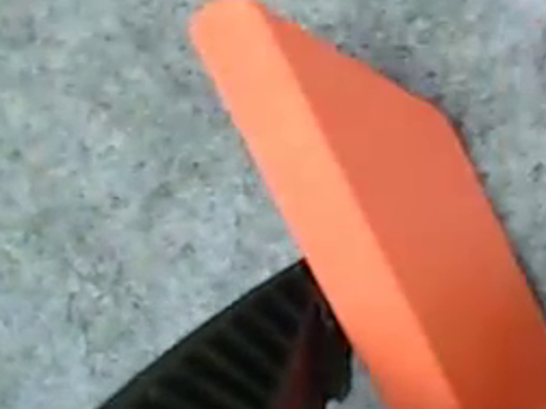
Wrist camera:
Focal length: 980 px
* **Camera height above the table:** 11.3cm
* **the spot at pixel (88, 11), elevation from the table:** 0.0cm
